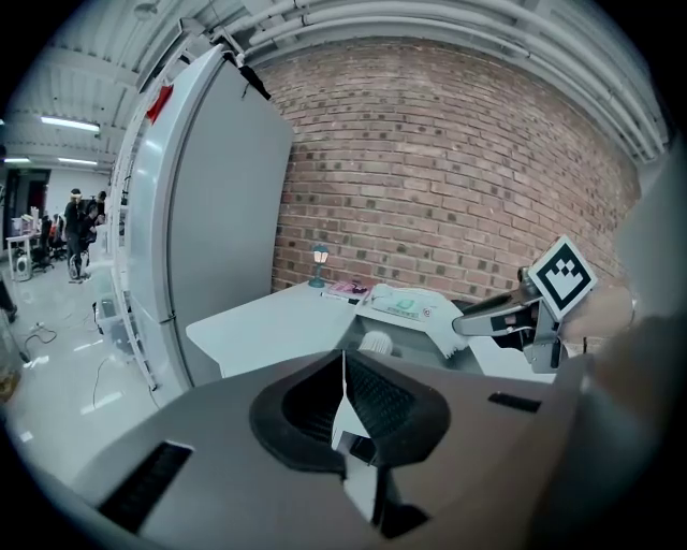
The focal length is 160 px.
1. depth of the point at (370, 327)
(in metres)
Around 0.338 m
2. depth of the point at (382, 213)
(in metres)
Around 0.679 m
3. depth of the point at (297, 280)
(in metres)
Around 0.835 m
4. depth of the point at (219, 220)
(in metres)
Around 0.443 m
